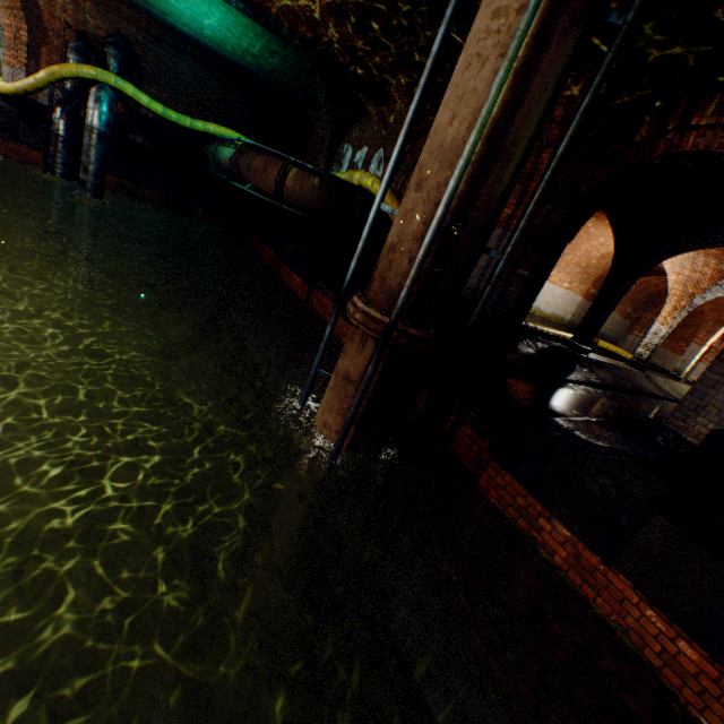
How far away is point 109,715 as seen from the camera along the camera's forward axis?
15.2 ft

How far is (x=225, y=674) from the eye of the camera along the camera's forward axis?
523 cm

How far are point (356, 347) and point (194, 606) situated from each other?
5.30 m

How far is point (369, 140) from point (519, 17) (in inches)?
423

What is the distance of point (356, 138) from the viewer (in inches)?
521

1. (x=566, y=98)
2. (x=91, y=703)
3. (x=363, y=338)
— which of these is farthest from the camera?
(x=566, y=98)

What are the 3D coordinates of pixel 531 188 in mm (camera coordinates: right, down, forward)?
(3250, -3337, 6957)

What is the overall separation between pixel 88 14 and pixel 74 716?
65.2ft

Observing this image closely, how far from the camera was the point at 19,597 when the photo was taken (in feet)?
17.4

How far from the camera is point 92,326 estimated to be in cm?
1266

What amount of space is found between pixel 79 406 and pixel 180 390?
2.41 metres

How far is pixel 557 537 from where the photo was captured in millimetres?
4023

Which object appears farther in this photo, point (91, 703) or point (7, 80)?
point (7, 80)

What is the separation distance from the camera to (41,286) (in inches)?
514

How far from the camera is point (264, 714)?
196 inches

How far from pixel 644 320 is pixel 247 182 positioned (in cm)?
2412

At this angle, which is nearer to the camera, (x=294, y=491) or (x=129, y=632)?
(x=294, y=491)

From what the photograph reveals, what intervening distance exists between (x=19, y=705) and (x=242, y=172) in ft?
34.7

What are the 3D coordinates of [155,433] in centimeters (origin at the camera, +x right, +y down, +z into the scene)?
(-520, 181, 912)

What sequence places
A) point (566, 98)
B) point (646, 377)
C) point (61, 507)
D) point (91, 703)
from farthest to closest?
point (646, 377), point (61, 507), point (566, 98), point (91, 703)

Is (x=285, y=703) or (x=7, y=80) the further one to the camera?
(x=7, y=80)

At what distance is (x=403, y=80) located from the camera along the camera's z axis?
8641 millimetres

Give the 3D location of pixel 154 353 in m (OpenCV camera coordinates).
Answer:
(-7.09, -0.29, 12.37)
